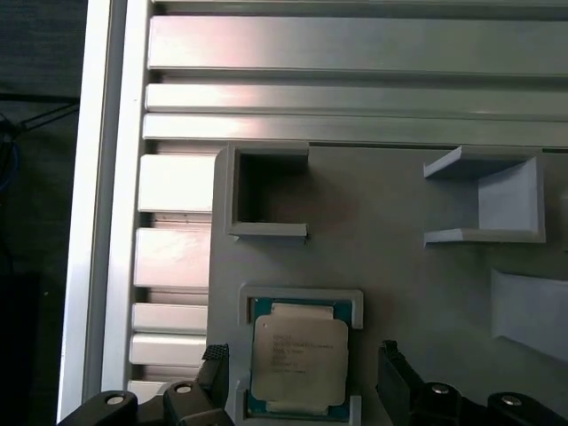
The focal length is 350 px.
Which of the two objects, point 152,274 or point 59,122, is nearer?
point 152,274

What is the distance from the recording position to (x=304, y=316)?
0.16 metres

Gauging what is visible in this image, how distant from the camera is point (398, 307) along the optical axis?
174 millimetres

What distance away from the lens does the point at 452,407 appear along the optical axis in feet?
0.33

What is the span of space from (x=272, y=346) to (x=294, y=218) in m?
0.06

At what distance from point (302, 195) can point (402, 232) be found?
0.177 ft

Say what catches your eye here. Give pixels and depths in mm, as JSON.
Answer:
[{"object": "grey fixture block", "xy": [509, 202], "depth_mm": 152}, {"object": "cpu", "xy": [301, 359], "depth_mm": 158}]

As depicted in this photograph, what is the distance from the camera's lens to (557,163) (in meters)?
0.18

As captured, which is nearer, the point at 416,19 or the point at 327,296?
the point at 327,296

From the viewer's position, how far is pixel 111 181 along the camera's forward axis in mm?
193

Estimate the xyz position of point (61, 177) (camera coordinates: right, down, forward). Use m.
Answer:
(-0.674, -0.119, 1.066)

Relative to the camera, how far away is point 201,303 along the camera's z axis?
188 mm

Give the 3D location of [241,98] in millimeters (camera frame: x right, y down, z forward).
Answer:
(-22, -65, 193)

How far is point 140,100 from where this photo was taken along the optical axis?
19.4 cm

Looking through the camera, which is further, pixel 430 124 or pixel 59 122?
pixel 59 122

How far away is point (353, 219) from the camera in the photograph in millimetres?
178

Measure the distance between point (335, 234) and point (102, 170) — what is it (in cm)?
13.0

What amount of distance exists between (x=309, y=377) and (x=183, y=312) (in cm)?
7.3
